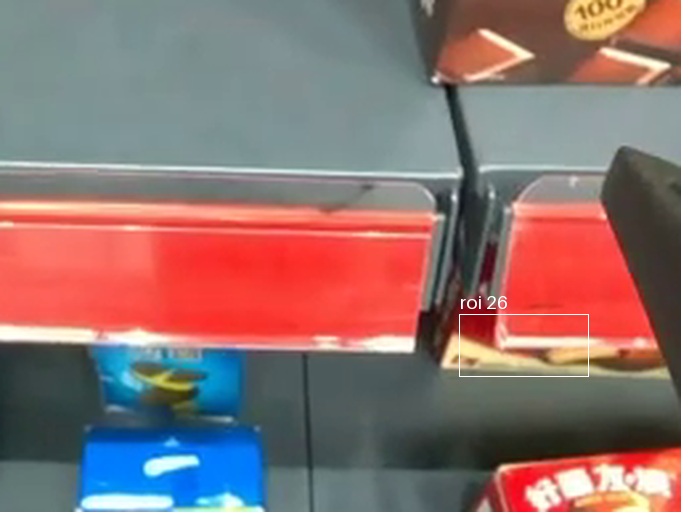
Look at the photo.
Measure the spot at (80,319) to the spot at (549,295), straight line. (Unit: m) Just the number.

0.123

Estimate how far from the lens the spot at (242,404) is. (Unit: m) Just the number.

0.629

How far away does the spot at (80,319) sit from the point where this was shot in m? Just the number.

0.226

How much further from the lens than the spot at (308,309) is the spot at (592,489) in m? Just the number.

0.272

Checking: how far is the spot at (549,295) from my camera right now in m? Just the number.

0.235

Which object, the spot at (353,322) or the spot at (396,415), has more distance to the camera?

spot at (396,415)

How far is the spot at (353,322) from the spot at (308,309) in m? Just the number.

0.013

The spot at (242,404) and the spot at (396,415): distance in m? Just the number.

0.110

